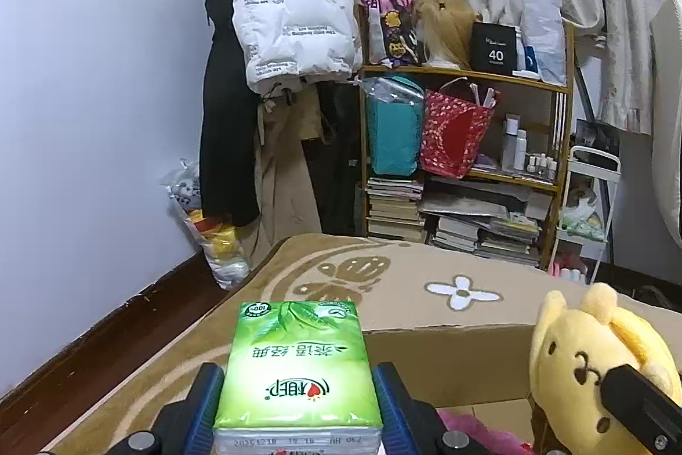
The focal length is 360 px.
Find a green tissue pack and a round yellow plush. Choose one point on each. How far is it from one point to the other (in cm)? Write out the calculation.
Green tissue pack: at (297, 401), depth ≈ 10.3 cm
Round yellow plush: at (575, 344), depth ≈ 11.5 cm
Offset in the image plane ≈ 11.6 cm
Depth offset = 11.5 − 10.3 = 1.2 cm
Straight-line distance = √(offset in the image plane² + depth offset²) = √(11.6² + 1.2²) = 11.7 cm
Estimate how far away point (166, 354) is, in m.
0.44
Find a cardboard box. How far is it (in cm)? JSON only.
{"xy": [475, 370], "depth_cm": 28.5}
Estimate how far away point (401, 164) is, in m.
1.06
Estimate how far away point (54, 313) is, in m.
0.91
